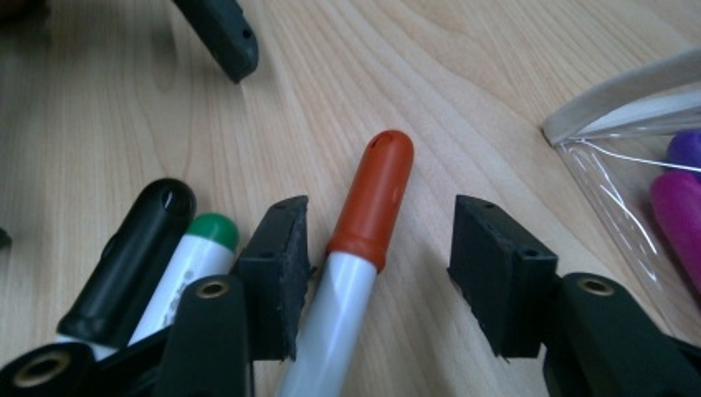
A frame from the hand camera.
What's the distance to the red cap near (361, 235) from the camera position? Maybe 10 centimeters.
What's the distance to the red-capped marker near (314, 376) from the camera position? Maybe 8 centimeters.
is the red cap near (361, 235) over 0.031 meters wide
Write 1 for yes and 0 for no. 0
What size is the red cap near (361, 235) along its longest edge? 4 centimeters, roughly.
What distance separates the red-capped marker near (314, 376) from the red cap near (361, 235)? They're about 4 centimeters apart.
